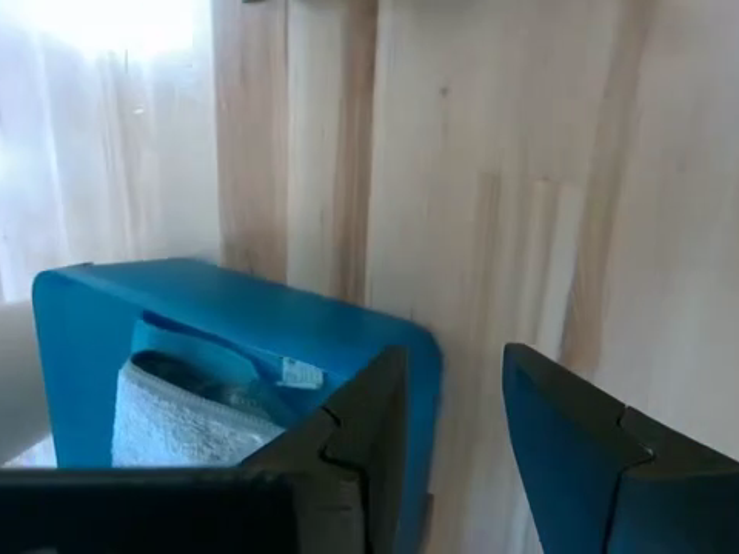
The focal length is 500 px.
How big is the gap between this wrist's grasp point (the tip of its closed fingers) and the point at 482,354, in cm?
10.5

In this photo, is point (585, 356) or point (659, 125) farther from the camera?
point (585, 356)

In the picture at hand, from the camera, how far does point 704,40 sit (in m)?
0.145

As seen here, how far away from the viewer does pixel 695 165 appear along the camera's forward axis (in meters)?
0.153

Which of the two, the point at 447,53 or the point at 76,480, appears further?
the point at 447,53

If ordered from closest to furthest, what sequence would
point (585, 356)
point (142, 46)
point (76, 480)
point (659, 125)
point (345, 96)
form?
point (76, 480), point (659, 125), point (585, 356), point (345, 96), point (142, 46)

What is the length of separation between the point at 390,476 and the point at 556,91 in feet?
0.487

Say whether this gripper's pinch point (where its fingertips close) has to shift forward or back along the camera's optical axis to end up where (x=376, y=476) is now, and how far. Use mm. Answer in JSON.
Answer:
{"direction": "back", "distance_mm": 44}

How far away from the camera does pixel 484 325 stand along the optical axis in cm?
20.5

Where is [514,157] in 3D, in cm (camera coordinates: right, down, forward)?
(5.5, -4.5, 18.3)

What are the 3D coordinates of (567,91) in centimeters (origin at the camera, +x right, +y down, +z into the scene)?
(6.9, -6.5, 16.8)

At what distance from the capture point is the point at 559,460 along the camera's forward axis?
7.3 cm

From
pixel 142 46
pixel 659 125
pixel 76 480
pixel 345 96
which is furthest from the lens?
pixel 142 46

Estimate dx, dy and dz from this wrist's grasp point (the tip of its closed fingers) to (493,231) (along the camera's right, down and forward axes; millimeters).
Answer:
(28, -38, 86)

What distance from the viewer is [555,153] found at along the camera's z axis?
0.575 ft

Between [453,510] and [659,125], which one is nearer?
[659,125]

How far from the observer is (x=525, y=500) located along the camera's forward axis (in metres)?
0.214

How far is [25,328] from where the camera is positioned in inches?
12.97

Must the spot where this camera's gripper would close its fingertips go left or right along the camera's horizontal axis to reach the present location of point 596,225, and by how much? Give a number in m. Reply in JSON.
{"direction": "right", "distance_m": 0.061}

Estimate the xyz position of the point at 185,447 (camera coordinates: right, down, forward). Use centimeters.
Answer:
(-7.7, 7.2, 21.8)

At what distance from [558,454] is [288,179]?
19.3cm

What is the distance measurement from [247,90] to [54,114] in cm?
15.4

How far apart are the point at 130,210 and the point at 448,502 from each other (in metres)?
0.240

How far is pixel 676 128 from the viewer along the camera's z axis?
0.503 ft

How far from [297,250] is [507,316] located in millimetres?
106

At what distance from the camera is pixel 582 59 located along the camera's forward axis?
16.4cm
